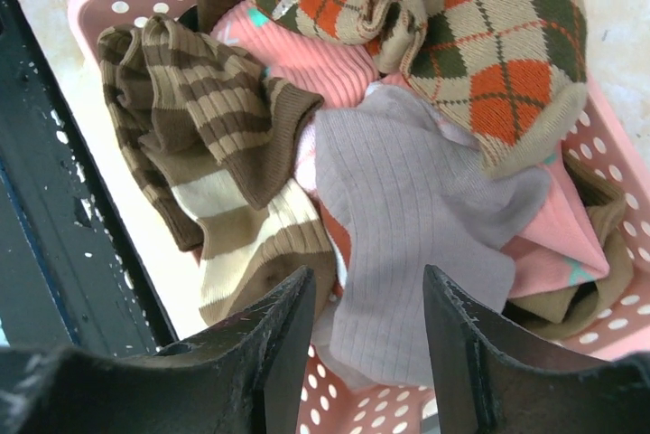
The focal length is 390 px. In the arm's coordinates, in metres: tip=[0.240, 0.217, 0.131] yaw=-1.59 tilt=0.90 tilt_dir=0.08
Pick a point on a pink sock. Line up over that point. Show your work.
Pink sock: at (327, 68)
Going straight down, the gripper lands at: (374, 269)
Offset right in the image: about -0.034 m
Offset up in the image: about 0.107 m
Image right, in the arm's axes = (cos(yaw), sin(yaw)) = (cos(-1.59), sin(-1.59)) = (-0.019, -1.000)
Image up, in the arm's axes = (-sin(yaw), cos(yaw)) = (1.000, -0.019)
Move = offset right * image right + offset up * image up = -0.034 * (-0.019, -1.000) + 0.107 * (1.000, -0.019) = (0.108, 0.032) m
Goal = tip + move = (0.240, 0.217) + (0.108, 0.032) = (0.348, 0.249) m
Distance to move = sqrt(0.108^2 + 0.032^2) = 0.113 m
Lined up before moving (within 0.02 m)? 0.113 >= 0.02, so no
